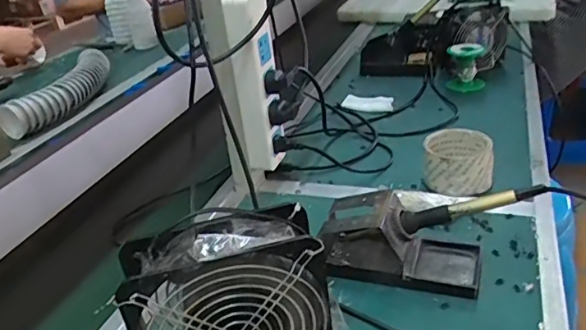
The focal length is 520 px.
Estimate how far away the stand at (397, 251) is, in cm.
53.0
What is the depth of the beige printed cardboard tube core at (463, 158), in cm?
66.2
